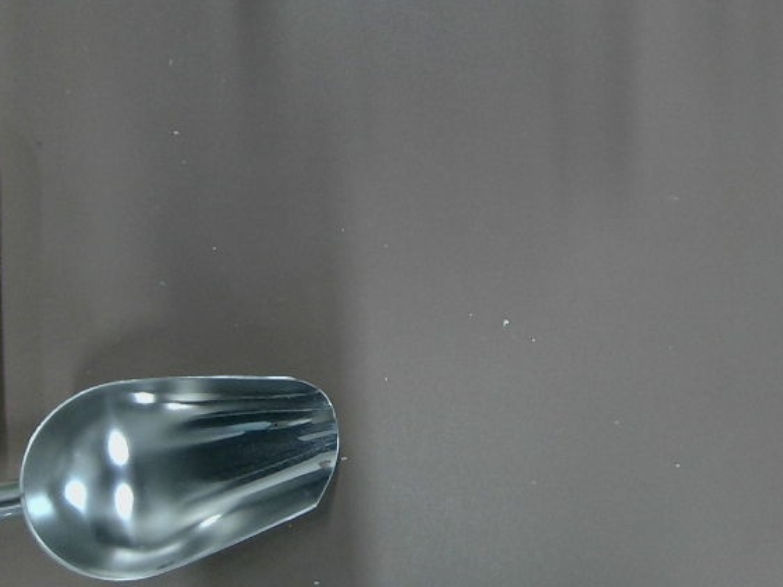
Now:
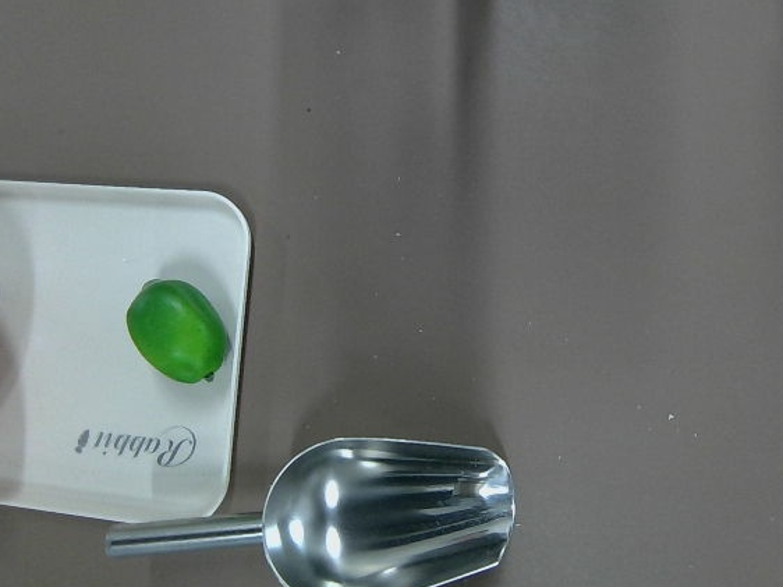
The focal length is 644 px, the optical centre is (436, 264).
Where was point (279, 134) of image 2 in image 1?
[13, 13]
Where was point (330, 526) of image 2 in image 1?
[121, 483]
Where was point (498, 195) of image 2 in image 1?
[295, 79]
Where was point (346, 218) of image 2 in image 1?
[110, 116]
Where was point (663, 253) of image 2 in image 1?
[490, 137]
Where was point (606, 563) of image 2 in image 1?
[444, 488]
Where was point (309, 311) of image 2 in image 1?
[76, 234]
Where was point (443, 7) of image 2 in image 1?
out of view
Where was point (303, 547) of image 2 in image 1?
[85, 511]
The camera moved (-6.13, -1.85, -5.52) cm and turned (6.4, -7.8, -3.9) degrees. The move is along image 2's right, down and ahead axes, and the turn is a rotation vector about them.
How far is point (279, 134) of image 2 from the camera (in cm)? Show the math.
In image 1: (13, 13)
Lens distortion: small
Corrected for the turn = (13, 13) rotated by (-6.4, 7.8, 3.9) degrees = (155, 85)
Disparity in x = 155 - 279 = -124 px
Pixels from centre = 155 - 436 = -281 px
Depth = (focal length * move right - pixels from centre * move ahead) / disparity = (644 * (-6.13) - (-281) * (-5.52)) / (-124) = (-3947.72 - 1551.12) / (-124) = -5498.84 / (-124) = 44.3 cm
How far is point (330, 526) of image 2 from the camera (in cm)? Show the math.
In image 1: (121, 483)
Lens distortion: small
Corrected for the turn = (121, 483) rotated by (-6.4, 7.8, 3.9) degrees = (197, 532)
Disparity in x = 197 - 330 = -133 px
Pixels from centre = 197 - 436 = -239 px
Depth = (focal length * move right - pixels from centre * move ahead) / disparity = (644 * (-6.13) - (-239) * (-5.52)) / (-133) = (-3947.72 - 1319.28) / (-133) = -5267 / (-133) = 39.6 cm
